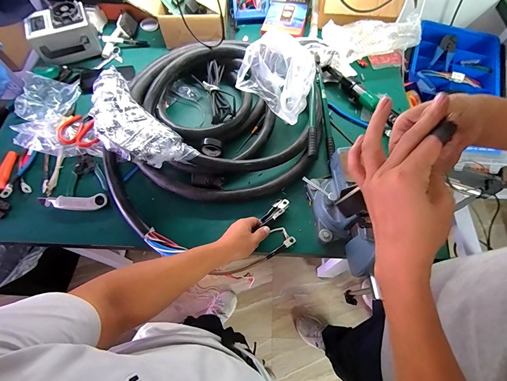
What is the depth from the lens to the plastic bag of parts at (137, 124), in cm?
65.8
